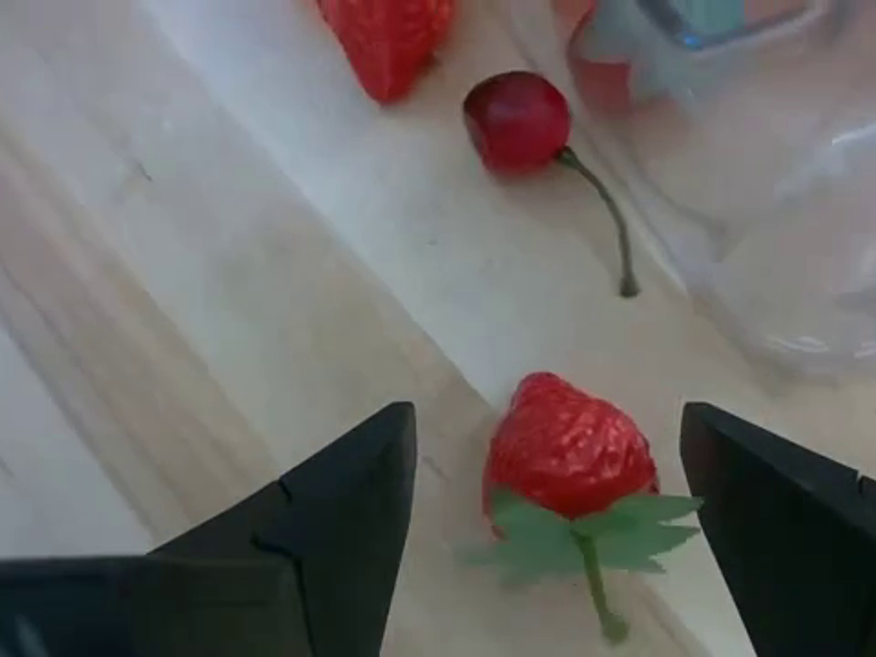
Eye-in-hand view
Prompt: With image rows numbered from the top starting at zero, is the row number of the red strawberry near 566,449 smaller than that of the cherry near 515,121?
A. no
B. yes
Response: A

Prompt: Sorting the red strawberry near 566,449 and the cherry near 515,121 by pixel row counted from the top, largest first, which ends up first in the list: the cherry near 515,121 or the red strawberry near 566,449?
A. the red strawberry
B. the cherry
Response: A

